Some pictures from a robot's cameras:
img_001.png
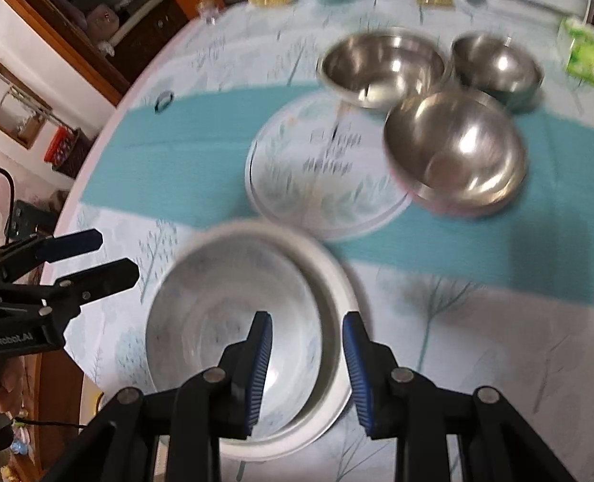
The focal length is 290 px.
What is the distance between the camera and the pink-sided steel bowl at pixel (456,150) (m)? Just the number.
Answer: 0.217
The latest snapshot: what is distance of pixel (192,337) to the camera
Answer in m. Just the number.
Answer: 0.259
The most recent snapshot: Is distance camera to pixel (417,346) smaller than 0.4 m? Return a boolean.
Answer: true
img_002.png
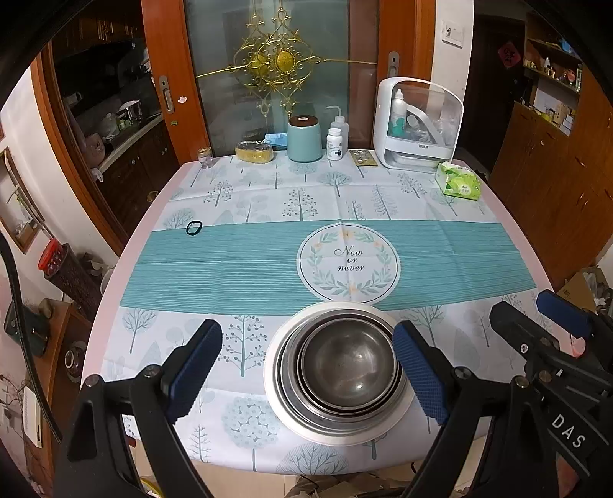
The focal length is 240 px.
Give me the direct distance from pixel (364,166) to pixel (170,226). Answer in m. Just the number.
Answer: 0.585
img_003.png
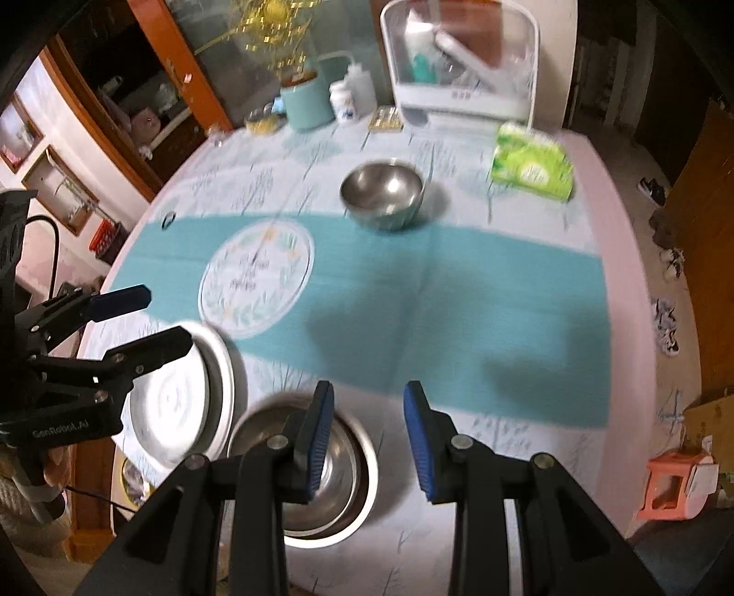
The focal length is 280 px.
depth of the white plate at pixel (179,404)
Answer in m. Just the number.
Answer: 0.301
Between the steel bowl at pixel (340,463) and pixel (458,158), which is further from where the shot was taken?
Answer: pixel (458,158)
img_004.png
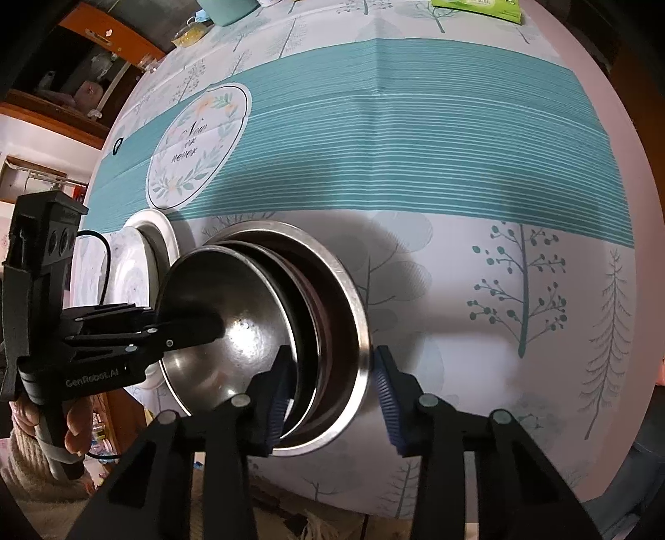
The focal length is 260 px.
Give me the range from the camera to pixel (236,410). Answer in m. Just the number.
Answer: 0.071
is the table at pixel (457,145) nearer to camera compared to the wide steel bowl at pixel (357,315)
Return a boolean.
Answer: false
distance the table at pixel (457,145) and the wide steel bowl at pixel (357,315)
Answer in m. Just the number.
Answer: 0.151
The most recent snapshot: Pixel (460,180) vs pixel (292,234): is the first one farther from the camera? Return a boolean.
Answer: true
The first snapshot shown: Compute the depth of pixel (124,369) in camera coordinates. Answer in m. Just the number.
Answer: 0.290
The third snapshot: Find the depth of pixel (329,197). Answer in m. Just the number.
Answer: 0.413
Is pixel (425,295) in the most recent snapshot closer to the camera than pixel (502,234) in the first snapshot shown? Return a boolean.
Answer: true
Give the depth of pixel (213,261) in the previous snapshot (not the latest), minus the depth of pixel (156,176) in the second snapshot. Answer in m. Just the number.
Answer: -1.113
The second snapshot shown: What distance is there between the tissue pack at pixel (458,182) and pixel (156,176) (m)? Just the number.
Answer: 1.949
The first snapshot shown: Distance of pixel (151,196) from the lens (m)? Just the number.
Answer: 0.372
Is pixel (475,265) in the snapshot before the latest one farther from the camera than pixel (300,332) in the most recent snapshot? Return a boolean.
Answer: true
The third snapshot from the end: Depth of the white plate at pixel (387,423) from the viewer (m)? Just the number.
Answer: 0.248
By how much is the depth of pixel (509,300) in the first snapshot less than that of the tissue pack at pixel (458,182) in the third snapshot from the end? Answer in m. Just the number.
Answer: 0.360
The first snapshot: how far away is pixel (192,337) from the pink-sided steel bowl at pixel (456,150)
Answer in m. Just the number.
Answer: 0.299
